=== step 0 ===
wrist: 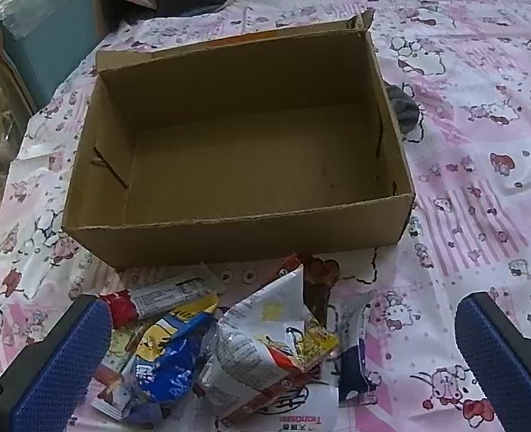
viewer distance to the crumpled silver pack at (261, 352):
222 mm
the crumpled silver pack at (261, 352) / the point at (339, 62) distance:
293 mm
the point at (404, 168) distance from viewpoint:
294 mm
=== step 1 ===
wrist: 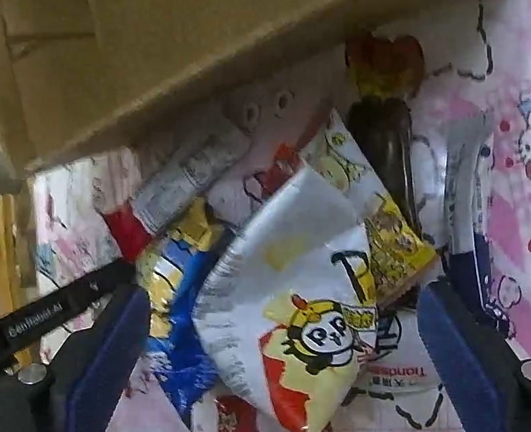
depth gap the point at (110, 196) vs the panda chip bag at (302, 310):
164 mm
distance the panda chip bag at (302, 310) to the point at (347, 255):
26 mm
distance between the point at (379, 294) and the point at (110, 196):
224 mm
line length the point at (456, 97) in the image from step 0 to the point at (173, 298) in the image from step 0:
421 mm
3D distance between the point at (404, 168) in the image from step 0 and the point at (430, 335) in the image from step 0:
128 mm
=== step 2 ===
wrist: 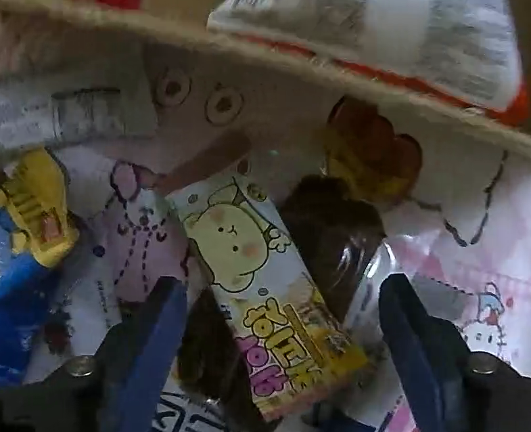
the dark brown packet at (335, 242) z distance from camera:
139 mm
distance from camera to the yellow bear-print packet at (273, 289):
123 mm
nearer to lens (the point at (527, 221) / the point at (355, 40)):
The point at (355, 40)
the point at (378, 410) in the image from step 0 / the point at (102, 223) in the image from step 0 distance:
291 mm
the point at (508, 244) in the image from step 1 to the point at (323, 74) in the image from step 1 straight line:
122 mm
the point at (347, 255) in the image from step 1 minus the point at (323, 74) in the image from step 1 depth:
-54 mm
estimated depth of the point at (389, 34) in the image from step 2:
97 mm
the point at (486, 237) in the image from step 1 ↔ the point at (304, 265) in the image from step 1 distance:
75 mm
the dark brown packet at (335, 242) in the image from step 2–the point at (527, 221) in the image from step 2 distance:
80 mm
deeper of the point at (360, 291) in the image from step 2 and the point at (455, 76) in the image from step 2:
The point at (360, 291) in the image from step 2
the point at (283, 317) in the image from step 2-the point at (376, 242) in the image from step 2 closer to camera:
The point at (283, 317) in the image from step 2
